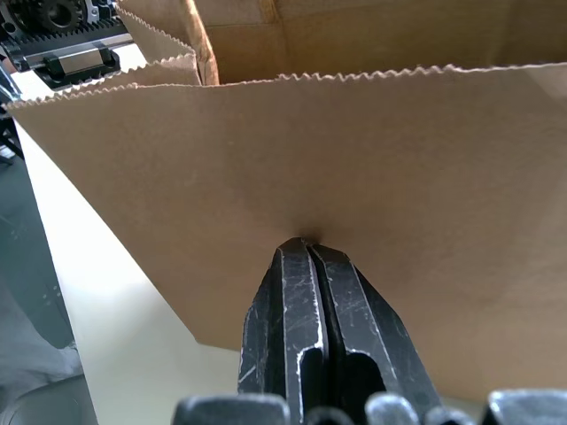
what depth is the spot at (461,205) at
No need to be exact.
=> ~8 centimetres.
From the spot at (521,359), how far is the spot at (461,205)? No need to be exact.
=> ~7 centimetres.
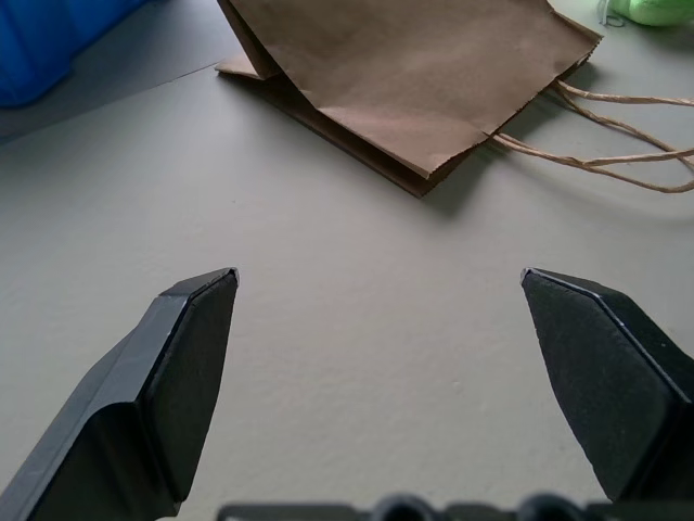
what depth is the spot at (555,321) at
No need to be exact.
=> ~9 centimetres.
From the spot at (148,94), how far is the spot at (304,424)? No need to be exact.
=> ~19 centimetres.
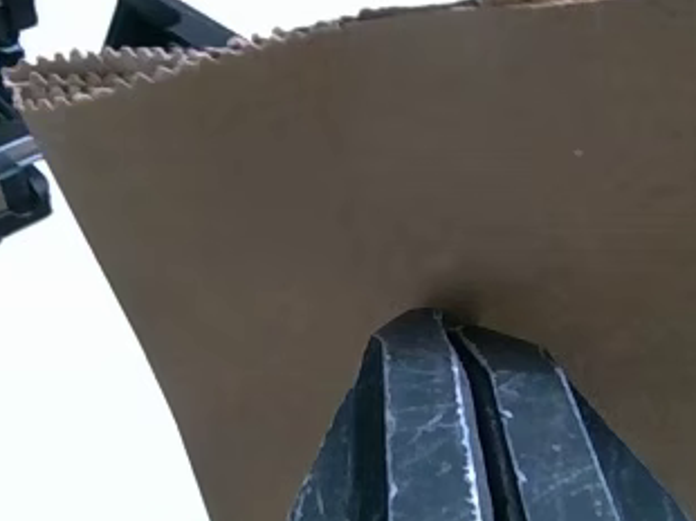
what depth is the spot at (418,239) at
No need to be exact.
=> ~9 centimetres.
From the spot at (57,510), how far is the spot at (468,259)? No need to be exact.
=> ~17 centimetres.
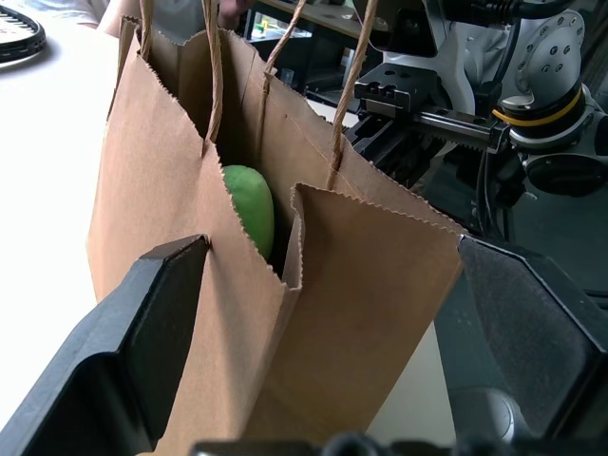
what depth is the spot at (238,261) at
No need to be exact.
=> ~10 centimetres.
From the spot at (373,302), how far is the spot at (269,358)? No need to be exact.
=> ~3 centimetres.
